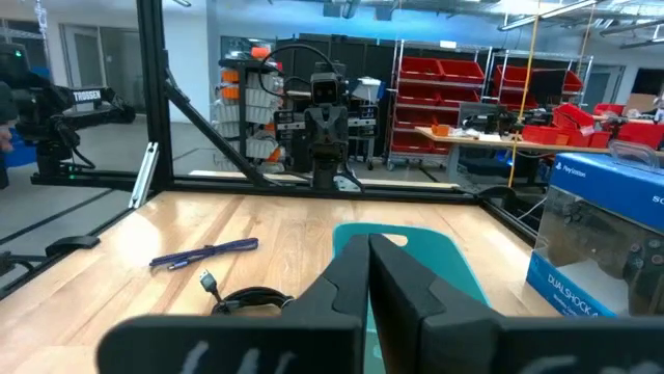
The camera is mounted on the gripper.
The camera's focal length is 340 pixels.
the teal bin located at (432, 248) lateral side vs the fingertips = right
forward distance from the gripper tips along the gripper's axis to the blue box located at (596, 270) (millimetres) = 222
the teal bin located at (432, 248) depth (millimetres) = 416
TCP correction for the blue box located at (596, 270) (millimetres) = 282 to the right, then 160 down
